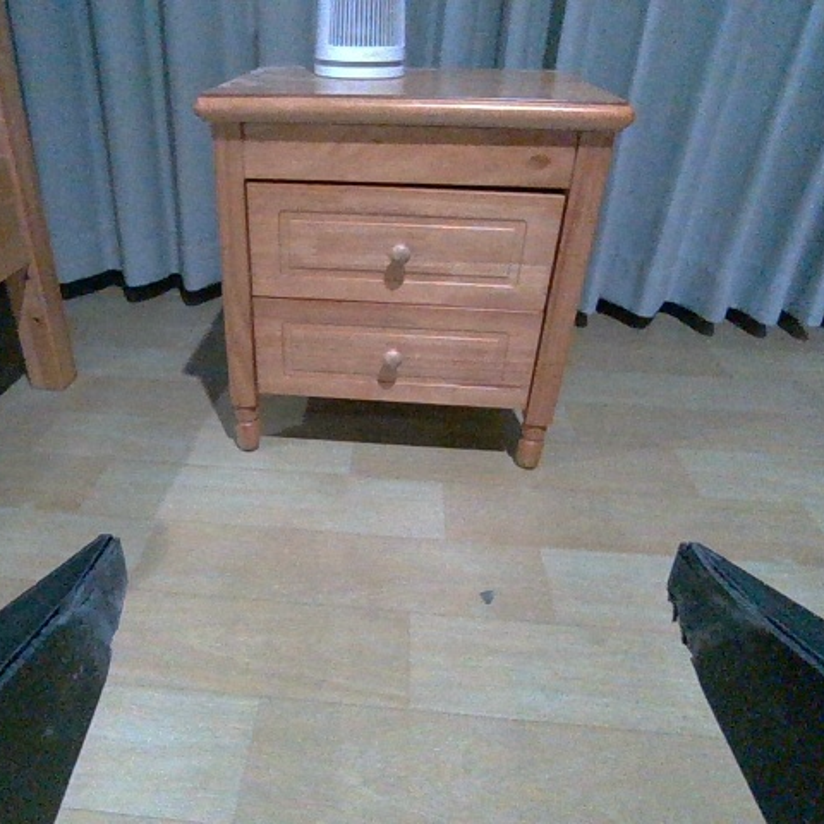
What's the camera's distance to the nightstand located at (x=409, y=218) (meters)? Answer in JSON.
=> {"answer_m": 0.793}
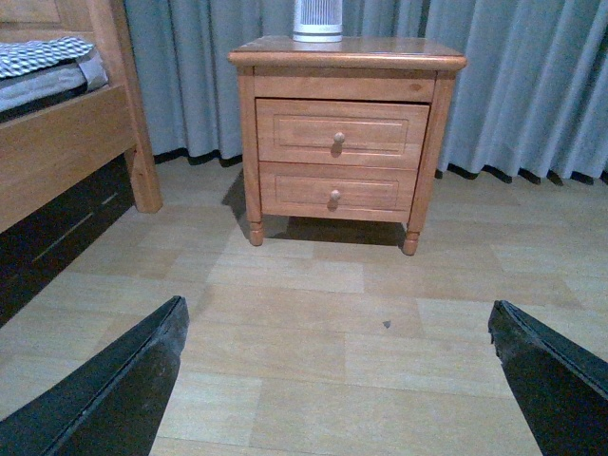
What's the camera's distance to the nightstand located at (x=343, y=119) (meters)? Answer in JSON.
=> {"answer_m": 0.794}
